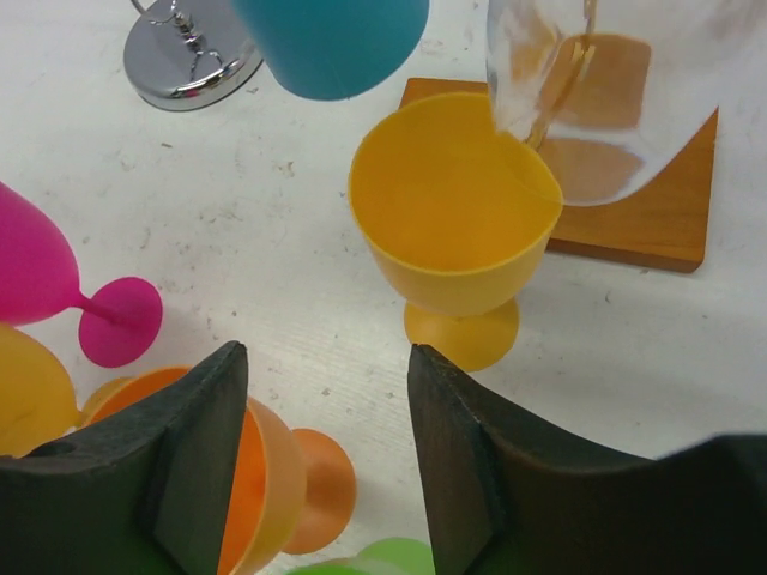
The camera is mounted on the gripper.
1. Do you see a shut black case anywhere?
No.
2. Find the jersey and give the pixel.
I can't see the jersey here.
